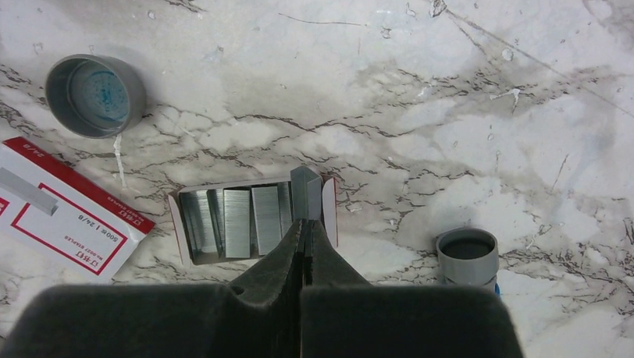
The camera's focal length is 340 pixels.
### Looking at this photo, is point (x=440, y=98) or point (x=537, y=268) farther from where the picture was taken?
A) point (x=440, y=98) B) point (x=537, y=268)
B

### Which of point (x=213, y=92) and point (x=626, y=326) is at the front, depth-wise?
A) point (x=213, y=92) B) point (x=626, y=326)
A

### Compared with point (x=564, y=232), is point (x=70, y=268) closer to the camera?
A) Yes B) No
A

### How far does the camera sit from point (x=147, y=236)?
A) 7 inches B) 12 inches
A

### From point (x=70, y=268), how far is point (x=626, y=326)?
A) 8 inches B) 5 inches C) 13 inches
C

